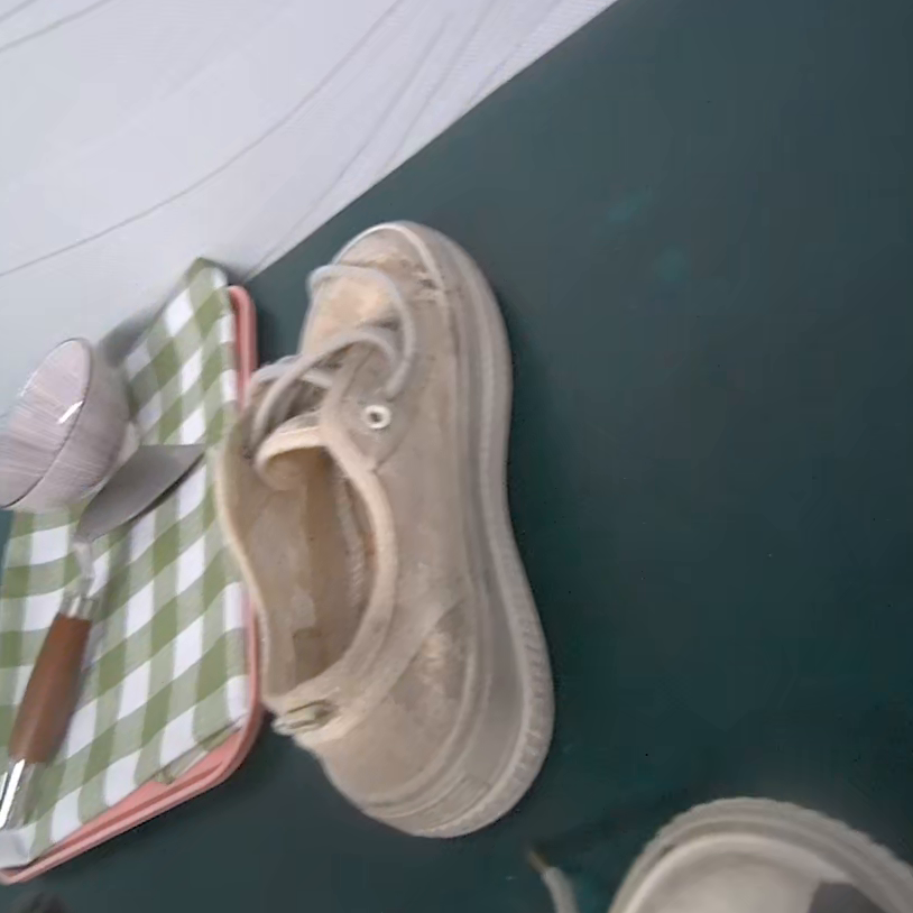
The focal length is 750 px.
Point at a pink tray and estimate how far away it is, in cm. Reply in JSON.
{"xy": [153, 799], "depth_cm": 34.9}
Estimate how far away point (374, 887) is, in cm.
27.8
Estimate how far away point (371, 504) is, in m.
0.237
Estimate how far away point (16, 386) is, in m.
0.571
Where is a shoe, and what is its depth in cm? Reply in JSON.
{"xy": [362, 462], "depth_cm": 23.9}
